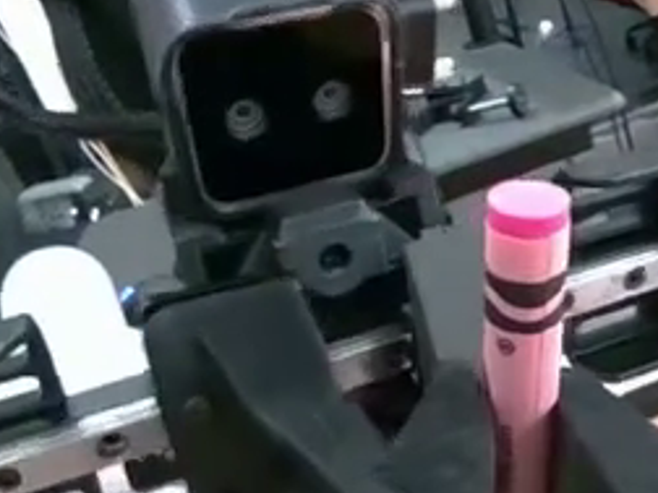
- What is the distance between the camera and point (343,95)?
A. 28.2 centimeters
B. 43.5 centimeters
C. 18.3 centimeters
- C
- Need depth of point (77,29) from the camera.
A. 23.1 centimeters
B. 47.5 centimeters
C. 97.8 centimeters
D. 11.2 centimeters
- A
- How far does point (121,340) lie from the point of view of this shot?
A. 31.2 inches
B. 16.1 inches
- B
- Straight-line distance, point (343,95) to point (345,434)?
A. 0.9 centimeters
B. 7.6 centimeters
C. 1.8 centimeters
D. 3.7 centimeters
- B
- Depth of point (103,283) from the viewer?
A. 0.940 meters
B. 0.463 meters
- B
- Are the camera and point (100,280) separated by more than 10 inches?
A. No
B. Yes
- B
